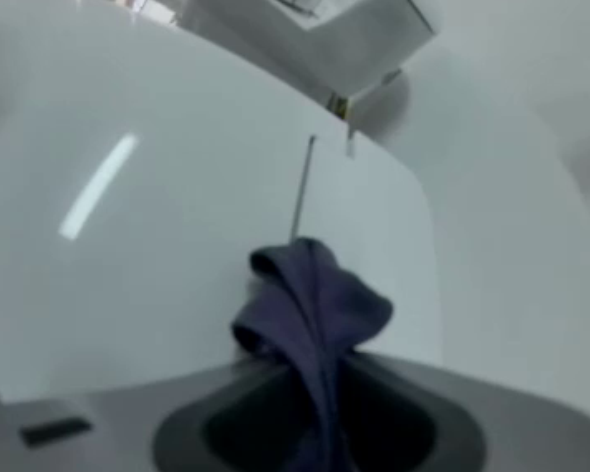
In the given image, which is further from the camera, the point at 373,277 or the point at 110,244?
the point at 373,277

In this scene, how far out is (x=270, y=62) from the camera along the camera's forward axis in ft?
2.124

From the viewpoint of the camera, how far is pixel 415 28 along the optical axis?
0.420m

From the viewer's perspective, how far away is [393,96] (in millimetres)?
765

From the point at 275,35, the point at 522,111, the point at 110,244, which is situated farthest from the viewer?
the point at 275,35

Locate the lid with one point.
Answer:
(82,194)

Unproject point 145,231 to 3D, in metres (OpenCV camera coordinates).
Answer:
(-0.082, -0.003, 0.128)

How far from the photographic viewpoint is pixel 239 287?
5.77 inches

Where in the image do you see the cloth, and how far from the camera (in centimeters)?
[310,312], 11.3 centimeters

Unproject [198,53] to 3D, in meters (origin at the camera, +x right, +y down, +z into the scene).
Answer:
(-0.085, -0.153, 0.179)

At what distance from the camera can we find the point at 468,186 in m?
0.389

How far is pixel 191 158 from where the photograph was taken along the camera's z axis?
0.505ft

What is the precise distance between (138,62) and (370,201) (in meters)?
0.230

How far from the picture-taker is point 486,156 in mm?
373

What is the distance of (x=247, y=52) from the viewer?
2.093 ft

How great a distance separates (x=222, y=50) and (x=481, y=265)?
42.5 centimetres

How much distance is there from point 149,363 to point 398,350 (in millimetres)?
185

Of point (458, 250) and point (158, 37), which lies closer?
point (158, 37)

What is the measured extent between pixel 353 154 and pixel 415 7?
47.1 cm
